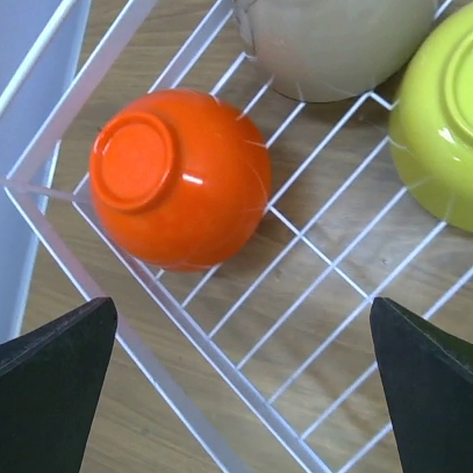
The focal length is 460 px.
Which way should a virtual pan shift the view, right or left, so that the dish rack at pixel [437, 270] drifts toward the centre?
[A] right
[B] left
[A]
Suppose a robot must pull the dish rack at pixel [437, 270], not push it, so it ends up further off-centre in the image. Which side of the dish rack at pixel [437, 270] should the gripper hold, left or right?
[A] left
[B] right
[B]
